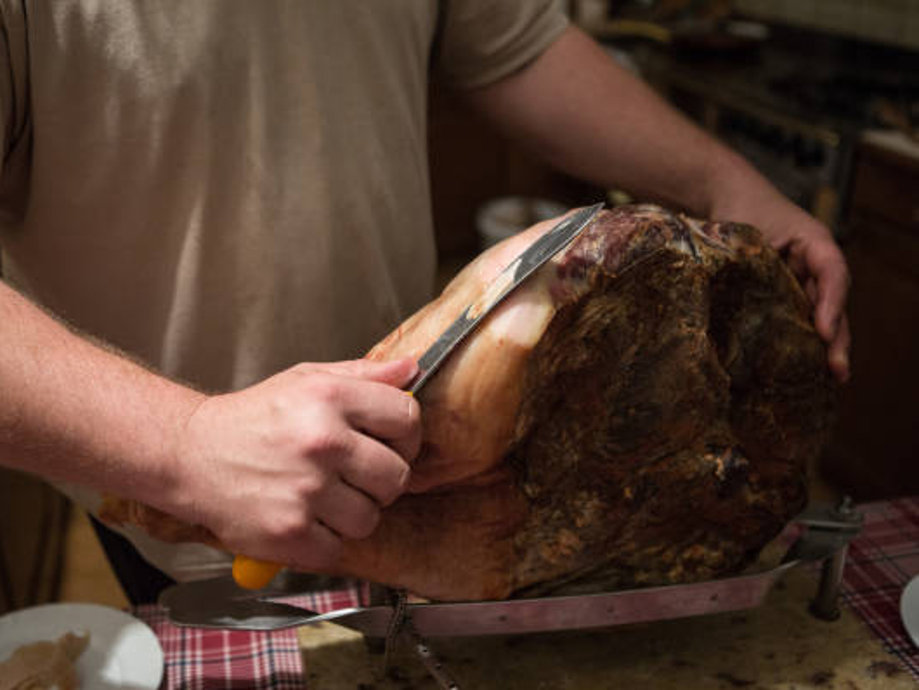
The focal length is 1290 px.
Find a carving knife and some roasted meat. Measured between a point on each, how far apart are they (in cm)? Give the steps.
Carving knife: pixel (453, 338), depth ≈ 69.9 cm
Roasted meat: pixel (607, 415), depth ≈ 75.6 cm
Offset in the image plane ≈ 10.3 cm
Depth offset = 75.6 - 69.9 = 5.7 cm
Straight-line distance = sqrt(offset in the image plane^2 + depth offset^2) = sqrt(10.3^2 + 5.7^2) = 11.8 cm
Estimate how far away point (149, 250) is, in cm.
83.8
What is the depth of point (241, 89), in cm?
81.4
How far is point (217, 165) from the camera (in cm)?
82.3
